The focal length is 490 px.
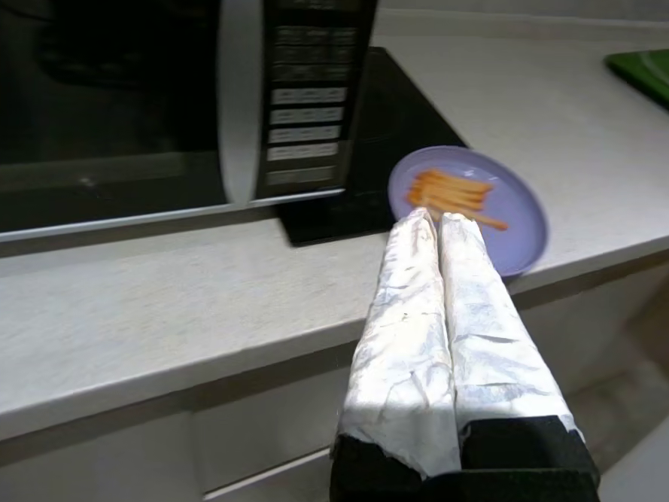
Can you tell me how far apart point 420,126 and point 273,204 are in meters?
0.283

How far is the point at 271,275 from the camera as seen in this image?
1.556 feet

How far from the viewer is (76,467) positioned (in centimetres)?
44.8

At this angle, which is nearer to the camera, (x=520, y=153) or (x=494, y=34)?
(x=520, y=153)

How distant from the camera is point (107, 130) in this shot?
40.2cm

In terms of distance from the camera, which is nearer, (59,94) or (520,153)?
(59,94)

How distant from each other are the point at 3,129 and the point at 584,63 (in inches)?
40.83

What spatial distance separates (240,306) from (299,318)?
5.2cm

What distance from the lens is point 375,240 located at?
524 mm

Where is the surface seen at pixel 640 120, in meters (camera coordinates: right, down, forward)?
(0.569, -0.244, 0.867)

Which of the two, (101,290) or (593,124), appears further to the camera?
(593,124)

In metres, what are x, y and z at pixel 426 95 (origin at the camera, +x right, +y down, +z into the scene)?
(0.146, -0.245, 0.775)

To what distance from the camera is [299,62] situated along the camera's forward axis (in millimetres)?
425

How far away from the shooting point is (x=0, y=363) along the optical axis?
0.387m

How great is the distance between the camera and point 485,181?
2.049 ft

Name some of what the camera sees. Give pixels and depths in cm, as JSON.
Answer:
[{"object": "plate", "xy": [517, 207], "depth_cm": 59.8}]

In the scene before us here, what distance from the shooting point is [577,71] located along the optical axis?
0.972 meters

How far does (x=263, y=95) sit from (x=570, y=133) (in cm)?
57.1
